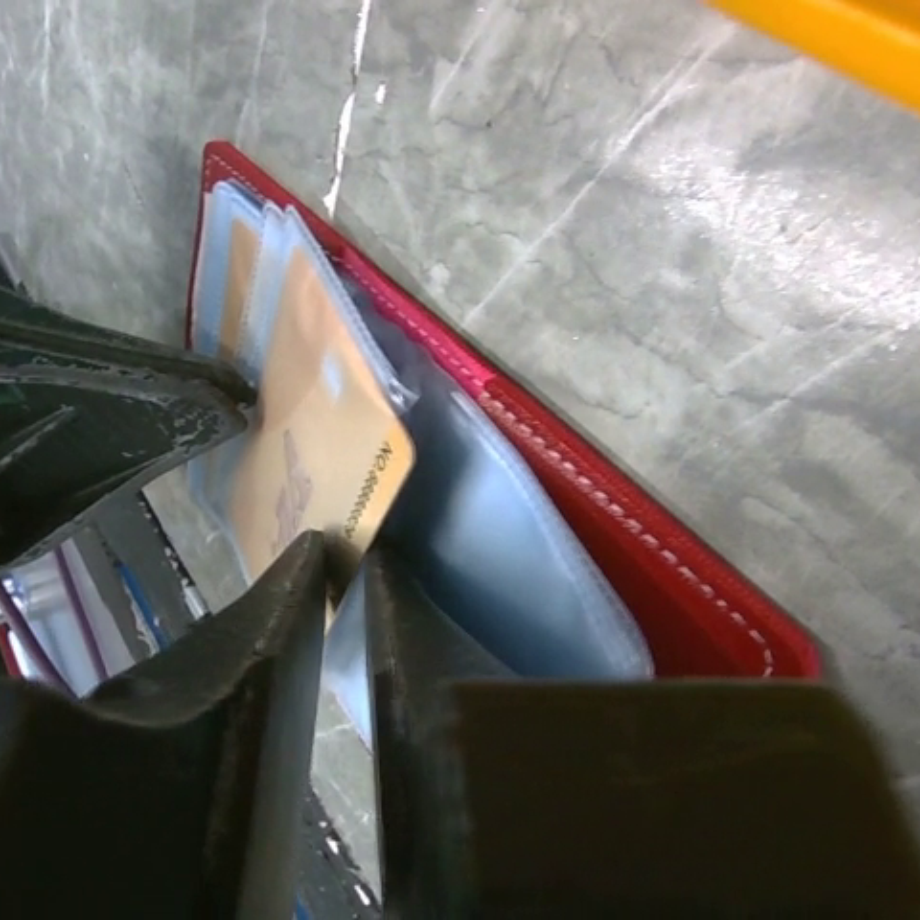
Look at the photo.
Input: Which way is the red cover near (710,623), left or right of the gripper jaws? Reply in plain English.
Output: Hmm, right.
